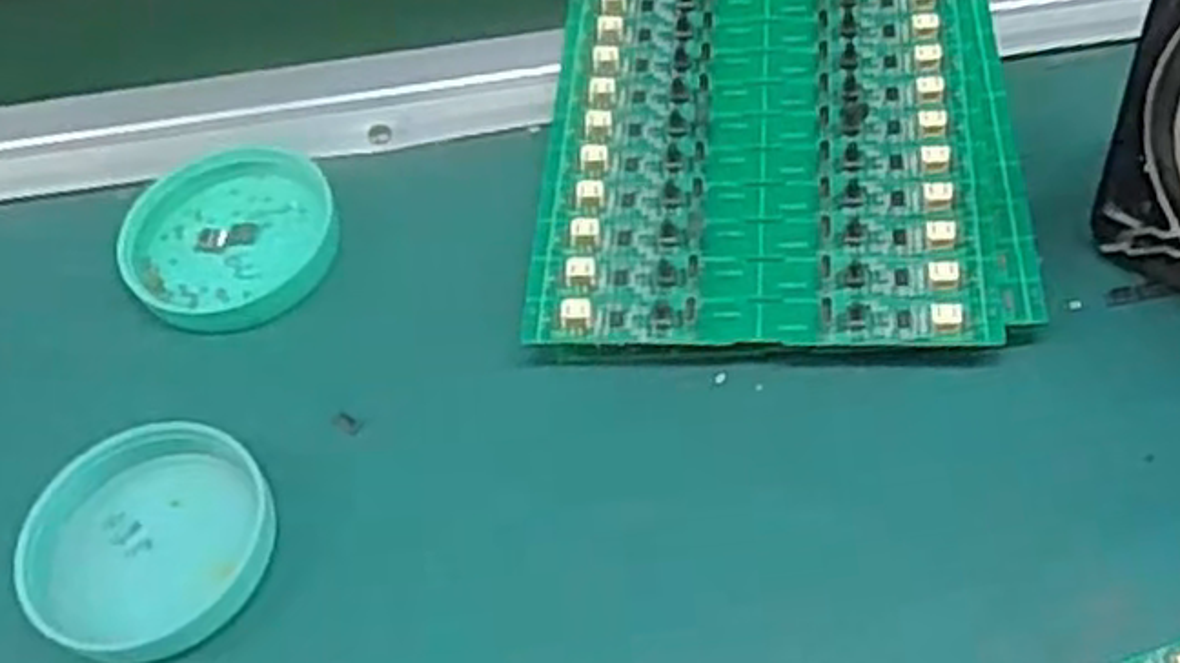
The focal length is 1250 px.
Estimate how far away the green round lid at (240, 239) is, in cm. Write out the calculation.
Opposite edges: (117, 238), (340, 238)
Real span ≈ 7.1 cm
Span in the image = 340 − 117 = 223 px
Depth = focal length × real span / span in the image = 1250 × 7.1 / 223 = 39.8 cm
